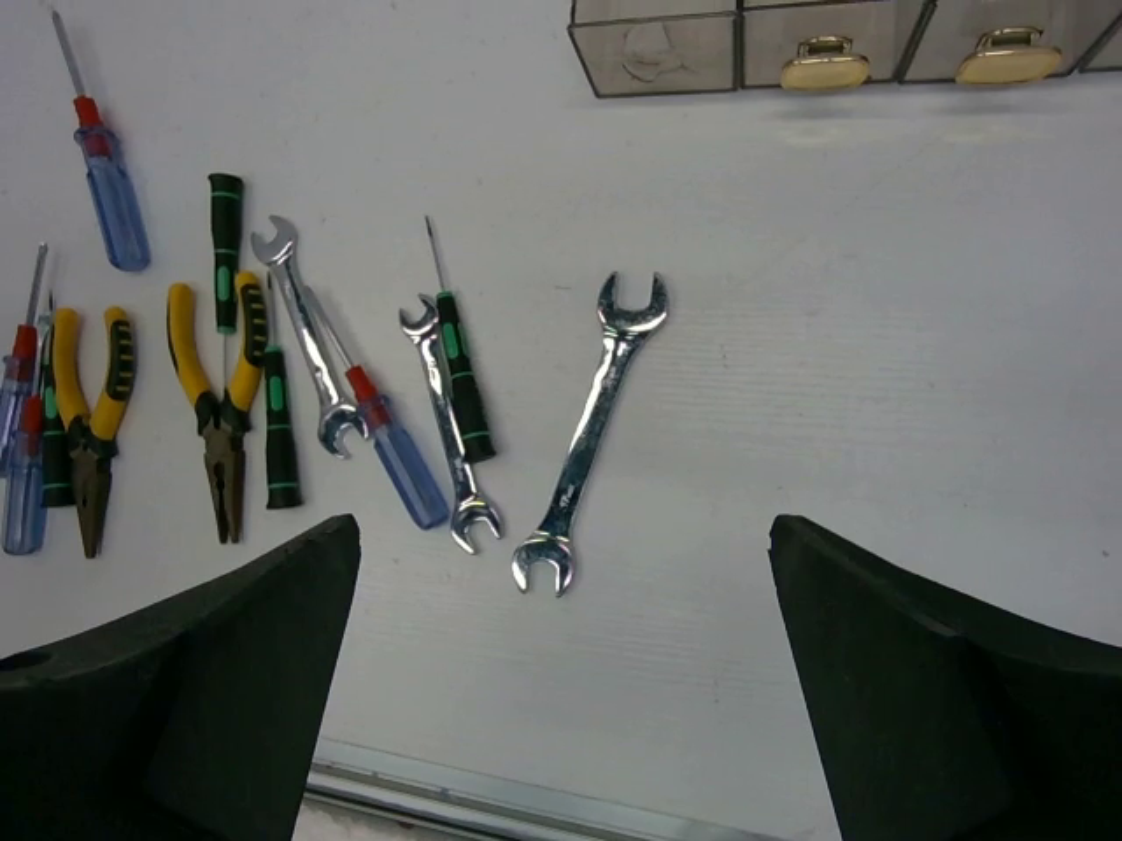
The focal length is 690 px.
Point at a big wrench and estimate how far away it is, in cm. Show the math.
Position in the image: (277, 253)
Edges: (273, 239), (343, 434)
Apparent size = √((343 − 273)² + (434 − 239)²) = 207 px
Real size ≈ 13.0 cm
Distance from the camera = focal length × real size ÷ apparent size = 690 × 13.0 ÷ 207 = 43.3 cm
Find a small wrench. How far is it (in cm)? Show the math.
Position in the image: (423, 332)
Edges: (413, 320), (474, 520)
Apparent size = √((474 − 413)² + (520 − 320)²) = 209 px
Real size ≈ 11.9 cm
Distance from the camera = focal length × real size ÷ apparent size = 690 × 11.9 ÷ 209 = 39.3 cm
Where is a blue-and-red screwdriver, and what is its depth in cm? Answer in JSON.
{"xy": [107, 176], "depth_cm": 43.9}
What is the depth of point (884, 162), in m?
0.35
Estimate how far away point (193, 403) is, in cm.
41.9
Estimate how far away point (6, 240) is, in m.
0.47
